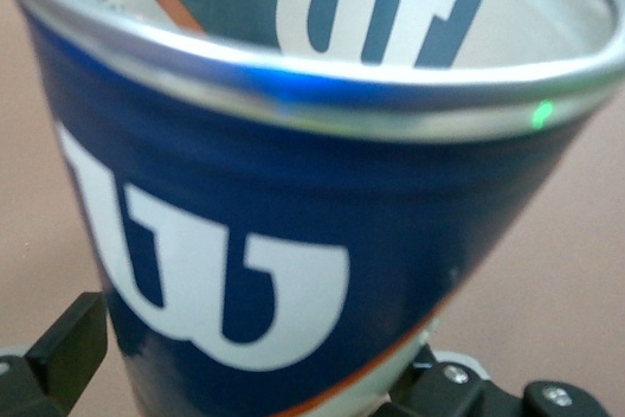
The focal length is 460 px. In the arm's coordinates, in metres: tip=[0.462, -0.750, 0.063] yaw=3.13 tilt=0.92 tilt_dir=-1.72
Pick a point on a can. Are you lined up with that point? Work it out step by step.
Can: at (244, 158)
Spot straight below the gripper: (226, 389)
Offset right in the image ≈ -0.011 m (measured parallel to the ground, though from here the point appears right of the landing spot)
Offset up in the image ≈ -0.026 m (measured parallel to the ground, though from here the point appears above the landing spot)
Image right, in the arm's axes = (cos(yaw), sin(yaw)) = (cos(3.13), sin(3.13)) = (-1.000, 0.012)
Image up, in the arm's axes = (-sin(yaw), cos(yaw)) = (-0.012, -1.000)
Move = offset right × image right + offset up × image up = -0.011 × (-1.000, 0.012) + (-0.026) × (-0.012, -1.000) = (0.011, 0.026) m
Goal = tip + move = (0.462, -0.750) + (0.011, 0.026) = (0.473, -0.724) m
Length of the move = √(0.011² + 0.026²) = 0.028 m
Lined up (within 0.02 m)? 0.028 ≥ 0.02, so no
